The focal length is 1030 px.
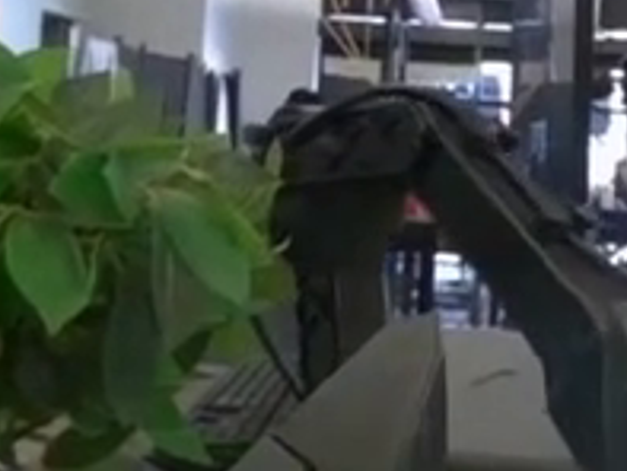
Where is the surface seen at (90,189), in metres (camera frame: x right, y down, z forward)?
(-0.064, -0.014, 0.312)

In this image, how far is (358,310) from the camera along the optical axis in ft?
1.842

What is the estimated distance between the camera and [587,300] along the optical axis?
414 mm

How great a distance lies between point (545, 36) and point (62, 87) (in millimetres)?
672

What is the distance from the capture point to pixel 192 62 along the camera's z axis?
545.5 centimetres

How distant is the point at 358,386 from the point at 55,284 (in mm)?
222

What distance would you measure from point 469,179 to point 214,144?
0.485 feet

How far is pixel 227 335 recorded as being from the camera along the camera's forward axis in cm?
37.0

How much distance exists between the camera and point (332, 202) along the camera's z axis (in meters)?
0.551

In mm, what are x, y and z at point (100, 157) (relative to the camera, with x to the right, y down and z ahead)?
(-63, -24, 318)

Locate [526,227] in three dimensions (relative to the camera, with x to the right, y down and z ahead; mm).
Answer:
(96, -4, 453)

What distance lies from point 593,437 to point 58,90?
9.45 inches

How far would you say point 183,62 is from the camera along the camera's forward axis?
5.469 m

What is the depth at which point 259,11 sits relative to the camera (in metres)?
5.389

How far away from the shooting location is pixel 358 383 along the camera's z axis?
8.4 centimetres

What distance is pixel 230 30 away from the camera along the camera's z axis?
5416mm

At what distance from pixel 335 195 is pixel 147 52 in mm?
5123
